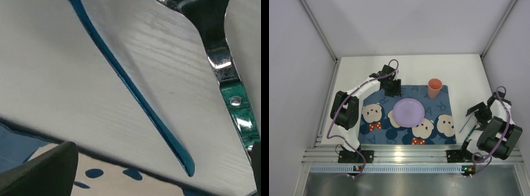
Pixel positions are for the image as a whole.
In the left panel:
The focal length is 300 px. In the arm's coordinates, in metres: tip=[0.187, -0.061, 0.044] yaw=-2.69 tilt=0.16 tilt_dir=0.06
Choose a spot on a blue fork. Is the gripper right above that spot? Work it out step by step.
Blue fork: at (112, 62)
Where the gripper would land: (173, 94)
Offset right in the image ≈ -0.032 m
Offset up in the image ≈ 0.022 m
Image right, in the arm's axes = (cos(yaw), sin(yaw)) = (cos(-2.69), sin(-2.69)) = (-0.900, -0.436)
Image up, in the arm's axes = (-sin(yaw), cos(yaw)) = (0.436, -0.900)
Move = offset right * image right + offset up * image up = -0.032 * (-0.900, -0.436) + 0.022 * (0.436, -0.900) = (0.038, -0.006) m
Goal = tip + move = (0.187, -0.061) + (0.038, -0.006) = (0.225, -0.067) m
Distance to move = sqrt(0.038^2 + (-0.006)^2) = 0.038 m
Lined up (within 0.02 m)? 0.038 >= 0.02, so no
